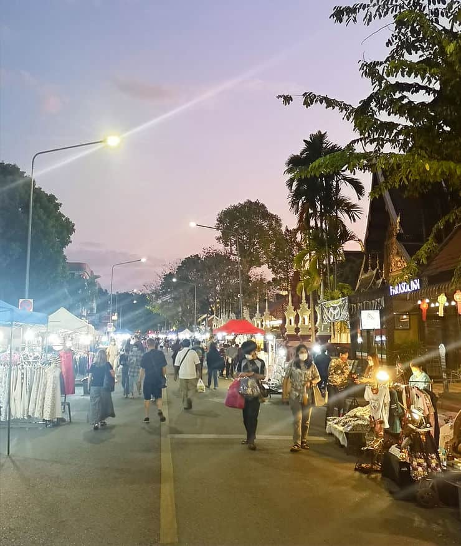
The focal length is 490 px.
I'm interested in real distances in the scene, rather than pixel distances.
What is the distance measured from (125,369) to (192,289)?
43.5 meters

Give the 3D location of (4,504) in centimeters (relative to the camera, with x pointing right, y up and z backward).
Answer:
(-253, -259, -550)

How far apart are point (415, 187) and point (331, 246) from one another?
12.6 metres

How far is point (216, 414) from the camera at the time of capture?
41.9 feet

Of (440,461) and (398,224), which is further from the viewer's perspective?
(398,224)

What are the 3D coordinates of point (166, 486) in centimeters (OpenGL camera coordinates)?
(-82, -272, -627)

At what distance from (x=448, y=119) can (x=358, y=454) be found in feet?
18.0

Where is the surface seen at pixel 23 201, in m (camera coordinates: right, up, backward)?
(-13.71, 4.76, -32.69)

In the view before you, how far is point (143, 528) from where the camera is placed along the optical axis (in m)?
4.89

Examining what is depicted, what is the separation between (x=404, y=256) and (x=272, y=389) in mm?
6966

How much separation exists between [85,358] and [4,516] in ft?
55.1

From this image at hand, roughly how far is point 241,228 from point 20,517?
36.4 metres

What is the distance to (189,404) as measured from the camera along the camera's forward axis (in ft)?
44.0

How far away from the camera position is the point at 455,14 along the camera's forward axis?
7020 millimetres

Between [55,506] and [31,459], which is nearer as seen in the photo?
[55,506]

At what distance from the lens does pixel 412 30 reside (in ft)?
24.7

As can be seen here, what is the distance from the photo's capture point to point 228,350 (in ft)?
76.0

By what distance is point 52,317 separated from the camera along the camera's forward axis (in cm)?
2125

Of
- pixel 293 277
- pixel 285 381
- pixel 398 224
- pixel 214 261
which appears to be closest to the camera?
pixel 285 381

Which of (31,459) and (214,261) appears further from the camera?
(214,261)

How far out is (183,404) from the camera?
13.9 m

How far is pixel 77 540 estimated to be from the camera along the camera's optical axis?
4.57m

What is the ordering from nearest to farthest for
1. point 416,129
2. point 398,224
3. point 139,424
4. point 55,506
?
1. point 55,506
2. point 416,129
3. point 139,424
4. point 398,224
